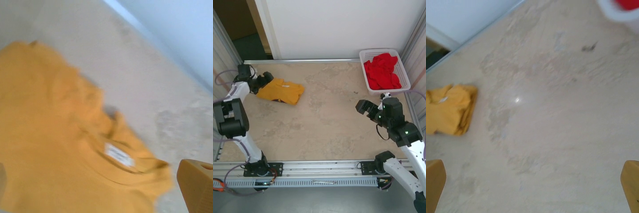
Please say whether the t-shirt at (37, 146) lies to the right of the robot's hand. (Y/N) N.
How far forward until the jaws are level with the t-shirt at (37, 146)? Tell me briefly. 6.5 cm forward.
